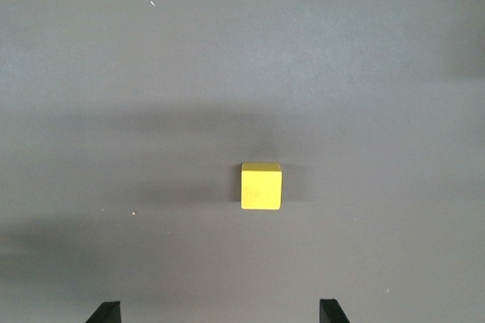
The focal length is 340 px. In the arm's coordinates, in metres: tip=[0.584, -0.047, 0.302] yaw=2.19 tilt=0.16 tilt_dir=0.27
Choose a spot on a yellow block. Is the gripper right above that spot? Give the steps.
Yellow block: at (261, 178)
Going straight down, the gripper lands at: (243, 176)
Offset right in the picture ~ 0.022 m
Offset up in the picture ~ -0.002 m
Picture right, in the arm's axes = (cos(yaw), sin(yaw)) = (cos(2.19), sin(2.19)) = (-0.580, 0.814)
Picture up, in the arm's axes = (-sin(yaw), cos(yaw)) = (-0.814, -0.580)
Move = offset right * picture right + offset up * picture up = 0.022 * (-0.580, 0.814) + (-0.002) * (-0.814, -0.580) = (-0.011, 0.019) m
New position = tip + move = (0.584, -0.047) + (-0.011, 0.019) = (0.573, -0.028) m
Distance to move = sqrt((-0.011)**2 + 0.019**2) = 0.022 m
Lined up (within 0.02 m)? 0.022 >= 0.02, so no
